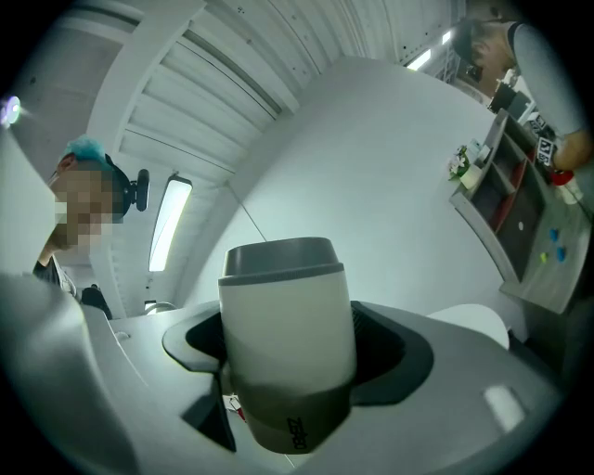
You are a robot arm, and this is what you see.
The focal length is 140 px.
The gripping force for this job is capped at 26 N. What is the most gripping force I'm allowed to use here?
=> The gripping force is capped at 26 N.
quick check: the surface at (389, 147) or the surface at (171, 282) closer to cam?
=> The surface at (389, 147)
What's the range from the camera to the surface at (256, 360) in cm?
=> 6.3 centimeters
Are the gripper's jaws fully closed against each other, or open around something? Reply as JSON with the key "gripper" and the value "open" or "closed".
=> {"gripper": "open"}
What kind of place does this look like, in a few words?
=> An indoor room with white walls
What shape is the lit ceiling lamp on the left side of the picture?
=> It is a long, narrow rectangle.
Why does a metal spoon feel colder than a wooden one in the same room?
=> Metal conducts heat away from your hand faster than wood does.
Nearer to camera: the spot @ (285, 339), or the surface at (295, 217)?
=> The spot @ (285, 339)
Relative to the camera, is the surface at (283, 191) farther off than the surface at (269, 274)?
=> Yes
